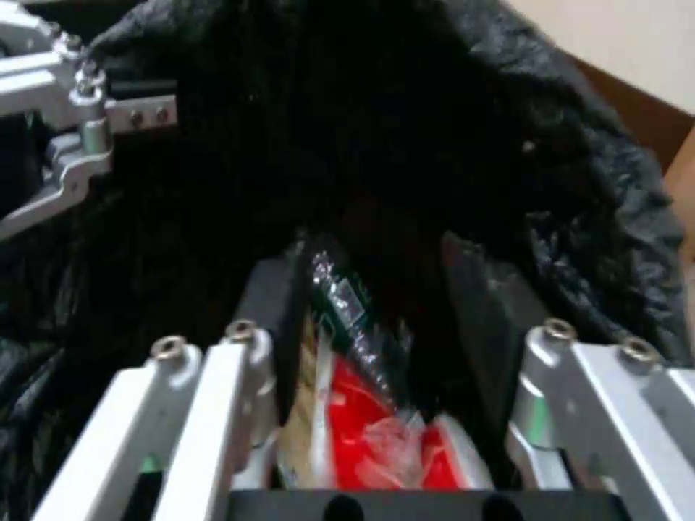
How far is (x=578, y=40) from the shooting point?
0.421m

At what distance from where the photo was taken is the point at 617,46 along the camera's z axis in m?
0.387

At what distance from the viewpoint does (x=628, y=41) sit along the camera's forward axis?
14.89 inches

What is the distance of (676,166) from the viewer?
37.7 centimetres

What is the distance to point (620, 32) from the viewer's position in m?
0.381

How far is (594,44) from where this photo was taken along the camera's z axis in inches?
16.03

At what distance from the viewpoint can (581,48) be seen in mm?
420

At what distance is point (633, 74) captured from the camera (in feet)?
1.256
